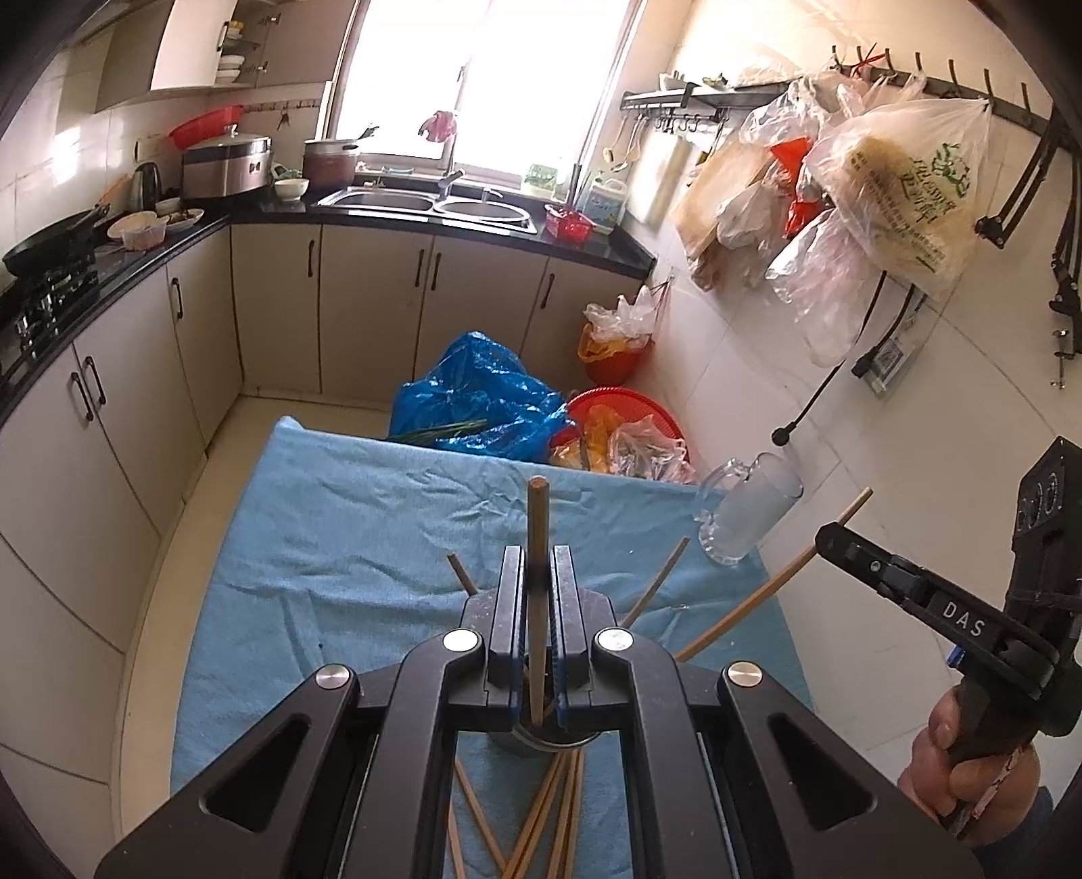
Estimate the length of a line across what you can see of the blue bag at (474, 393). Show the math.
True span ≈ 29.7 cm
Edge pixels: (414, 381), (566, 412)
Span in the image = √((566 - 414)² + (412 - 381)²) = 155 px
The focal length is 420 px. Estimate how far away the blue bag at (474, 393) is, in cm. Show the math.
Distance = focal length × true span / span in the image = 420 × 29.7 / 155 = 80.5 cm
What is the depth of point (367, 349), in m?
1.358
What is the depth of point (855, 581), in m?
0.486
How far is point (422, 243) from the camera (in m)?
1.128
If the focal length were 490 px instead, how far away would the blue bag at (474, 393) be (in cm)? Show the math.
Distance = focal length × true span / span in the image = 490 × 29.7 / 155 = 93.9 cm
